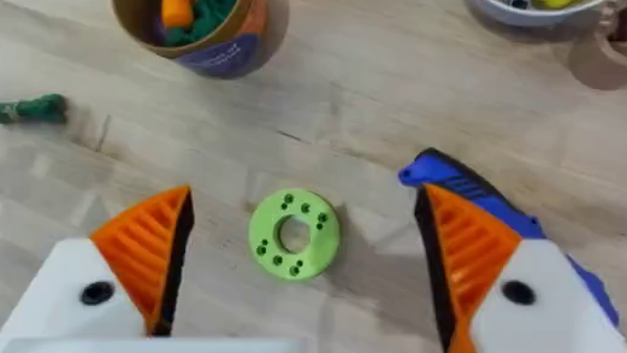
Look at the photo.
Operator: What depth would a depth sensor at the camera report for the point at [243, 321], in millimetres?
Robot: 443
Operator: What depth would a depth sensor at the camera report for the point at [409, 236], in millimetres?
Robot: 423
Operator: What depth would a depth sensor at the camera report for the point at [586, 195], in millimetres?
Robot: 400
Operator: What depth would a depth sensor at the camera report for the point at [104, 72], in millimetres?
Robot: 515
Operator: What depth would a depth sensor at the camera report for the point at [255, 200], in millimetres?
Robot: 458
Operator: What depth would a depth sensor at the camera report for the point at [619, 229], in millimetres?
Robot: 391
